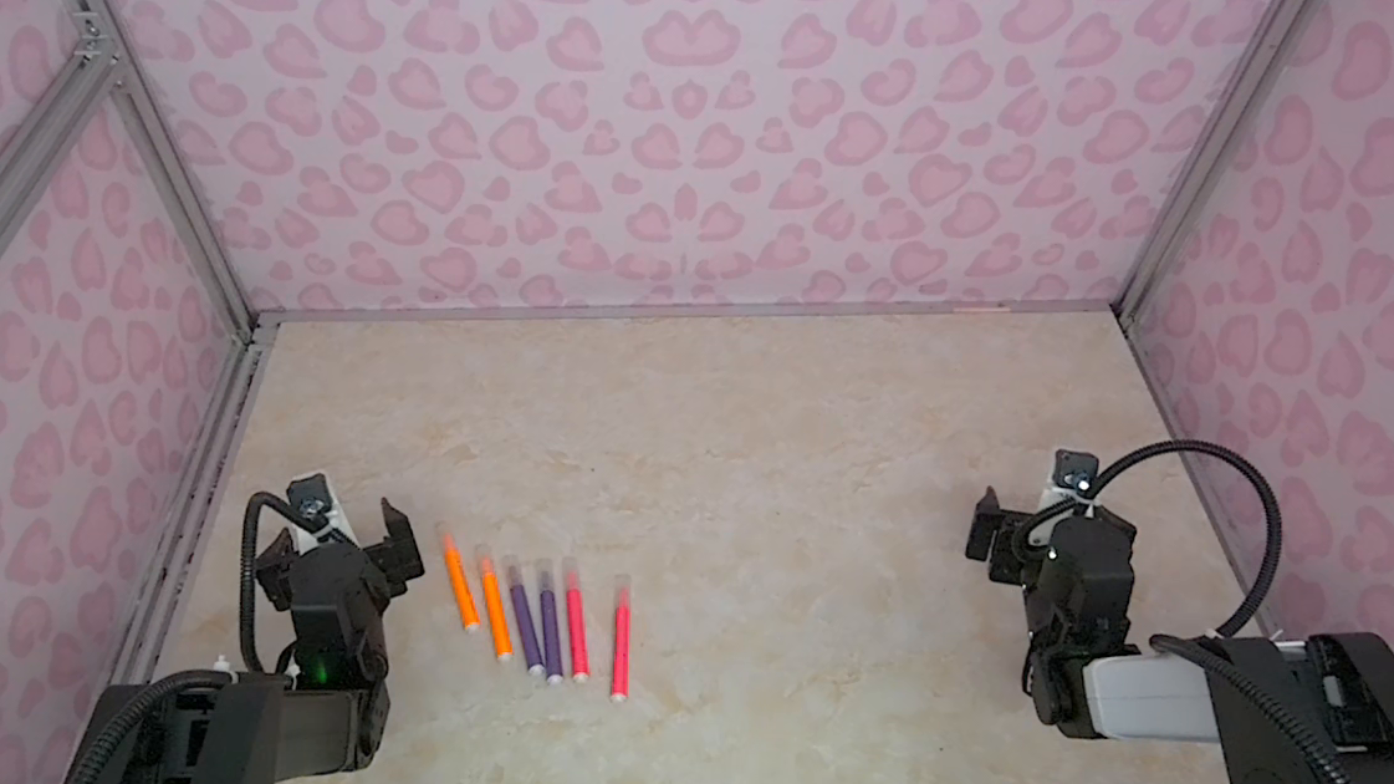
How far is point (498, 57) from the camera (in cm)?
99.4
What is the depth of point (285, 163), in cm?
108.8
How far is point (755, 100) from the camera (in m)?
1.039
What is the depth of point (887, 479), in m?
1.065
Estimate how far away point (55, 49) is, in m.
0.895
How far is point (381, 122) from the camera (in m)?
1.054
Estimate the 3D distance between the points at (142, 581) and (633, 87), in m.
0.774
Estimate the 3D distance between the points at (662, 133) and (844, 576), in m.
0.536
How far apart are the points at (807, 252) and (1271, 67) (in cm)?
52.2
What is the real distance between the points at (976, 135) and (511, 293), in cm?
60.9
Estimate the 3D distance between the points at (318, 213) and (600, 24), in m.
0.423
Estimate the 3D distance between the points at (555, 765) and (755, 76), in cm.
74.1
